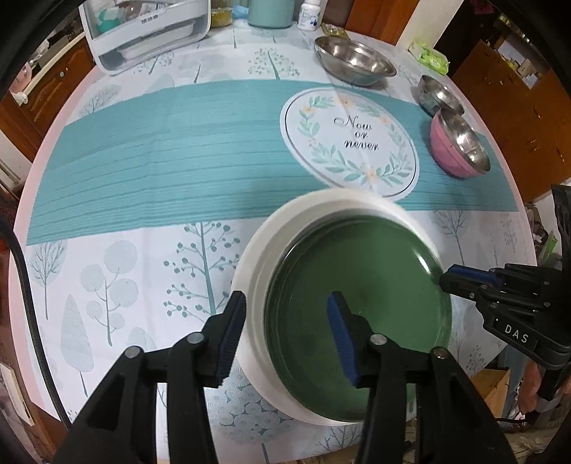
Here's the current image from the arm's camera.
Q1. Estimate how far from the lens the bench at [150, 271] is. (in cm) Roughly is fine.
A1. 17 centimeters

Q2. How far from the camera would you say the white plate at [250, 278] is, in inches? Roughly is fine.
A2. 7 inches

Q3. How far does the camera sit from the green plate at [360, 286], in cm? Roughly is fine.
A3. 17 centimeters

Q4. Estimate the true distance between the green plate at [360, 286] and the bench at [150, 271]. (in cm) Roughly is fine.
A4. 19 centimeters

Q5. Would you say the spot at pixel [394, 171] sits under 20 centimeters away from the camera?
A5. No

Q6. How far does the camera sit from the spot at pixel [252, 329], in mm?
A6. 161 millimeters

